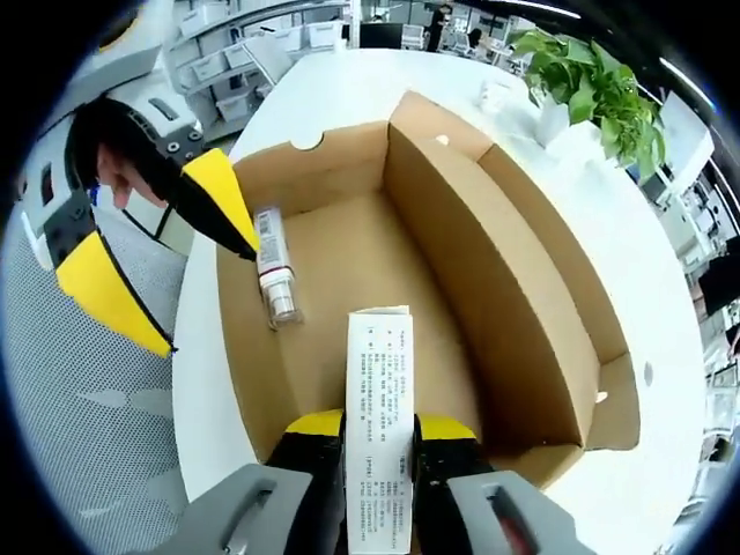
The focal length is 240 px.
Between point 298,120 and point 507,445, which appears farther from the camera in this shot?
point 298,120

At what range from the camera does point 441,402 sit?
6.83 inches

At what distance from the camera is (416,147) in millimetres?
165

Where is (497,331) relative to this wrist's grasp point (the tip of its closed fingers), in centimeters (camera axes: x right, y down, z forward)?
(6.8, -3.3, 2.3)

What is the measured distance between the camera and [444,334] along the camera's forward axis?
0.642ft

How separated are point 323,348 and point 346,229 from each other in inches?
4.65

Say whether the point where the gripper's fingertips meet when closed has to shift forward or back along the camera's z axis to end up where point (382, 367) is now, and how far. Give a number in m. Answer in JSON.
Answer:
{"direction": "back", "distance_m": 0.030}

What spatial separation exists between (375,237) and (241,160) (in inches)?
5.77

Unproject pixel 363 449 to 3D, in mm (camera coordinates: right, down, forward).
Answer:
(-7, 60, 84)

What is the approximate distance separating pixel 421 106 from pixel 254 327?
0.789 ft

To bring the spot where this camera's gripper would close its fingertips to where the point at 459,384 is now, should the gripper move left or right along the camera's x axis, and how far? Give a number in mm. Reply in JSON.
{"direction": "right", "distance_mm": 52}

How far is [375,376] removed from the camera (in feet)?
0.315

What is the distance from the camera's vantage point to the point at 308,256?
22.0cm

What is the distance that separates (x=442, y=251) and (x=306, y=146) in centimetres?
26.9

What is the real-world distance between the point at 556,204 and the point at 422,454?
0.389m

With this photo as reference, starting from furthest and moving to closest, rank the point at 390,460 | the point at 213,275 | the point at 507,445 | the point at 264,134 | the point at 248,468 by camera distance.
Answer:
the point at 264,134 > the point at 213,275 > the point at 507,445 > the point at 390,460 > the point at 248,468

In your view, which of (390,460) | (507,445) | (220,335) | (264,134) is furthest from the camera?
(264,134)

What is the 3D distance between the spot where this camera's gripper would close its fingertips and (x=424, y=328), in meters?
0.080

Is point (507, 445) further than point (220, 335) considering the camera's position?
No

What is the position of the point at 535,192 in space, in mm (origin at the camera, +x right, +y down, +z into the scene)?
(175, -119, 216)

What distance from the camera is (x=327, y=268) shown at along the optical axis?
215mm

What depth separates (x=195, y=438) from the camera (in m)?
0.146

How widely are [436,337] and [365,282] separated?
75mm

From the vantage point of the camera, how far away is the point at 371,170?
22.8 cm

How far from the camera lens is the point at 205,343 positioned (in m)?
0.182

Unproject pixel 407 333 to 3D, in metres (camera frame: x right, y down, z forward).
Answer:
(0.012, 0.015, 0.103)
